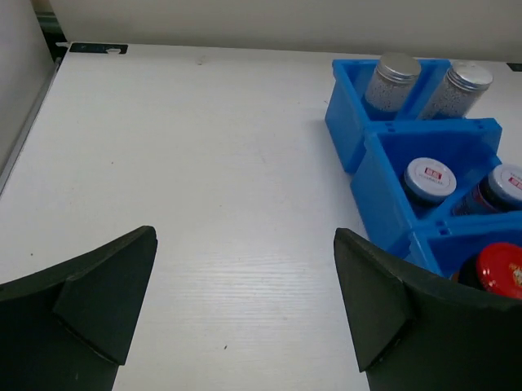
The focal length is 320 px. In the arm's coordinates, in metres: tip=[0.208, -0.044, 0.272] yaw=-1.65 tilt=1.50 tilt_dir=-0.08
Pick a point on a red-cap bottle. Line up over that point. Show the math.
Red-cap bottle: at (499, 269)
Where the gripper would land: (224, 345)
Error right in the picture ≈ 0.241 m
Error up in the picture ≈ 0.042 m
Picture right, in the arm's axes = (cos(yaw), sin(yaw)) = (cos(-1.65), sin(-1.65)) = (-0.079, -0.997)
Picture up, in the arm's axes = (-sin(yaw), cos(yaw)) = (0.997, -0.079)
Move = error right × picture right + error up × picture up = 0.241 × (-0.079, -0.997) + 0.042 × (0.997, -0.079) = (0.023, -0.244) m
Target = tip + move = (0.208, -0.044) + (0.023, -0.244) = (0.231, -0.288) m
Length of the move = √(0.023² + (-0.244)²) = 0.245 m
Lined up before moving (within 0.02 m)? 0.245 ≥ 0.02, so no
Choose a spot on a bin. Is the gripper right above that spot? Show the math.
Bin: at (383, 183)
Where the gripper would land: (224, 345)
Error right in the picture ≈ 0.179 m
Error up in the picture ≈ 0.168 m
Picture right, in the arm's axes = (cos(yaw), sin(yaw)) = (cos(-1.65), sin(-1.65)) = (-0.079, -0.997)
Picture up, in the arm's axes = (-sin(yaw), cos(yaw)) = (0.997, -0.079)
Move = error right × picture right + error up × picture up = 0.179 × (-0.079, -0.997) + 0.168 × (0.997, -0.079) = (0.153, -0.192) m
Target = tip + move = (0.208, -0.044) + (0.153, -0.192) = (0.361, -0.236) m
Length of the move = √(0.153² + (-0.192)²) = 0.246 m
Lined up (within 0.02 m)? 0.246 ≥ 0.02, so no
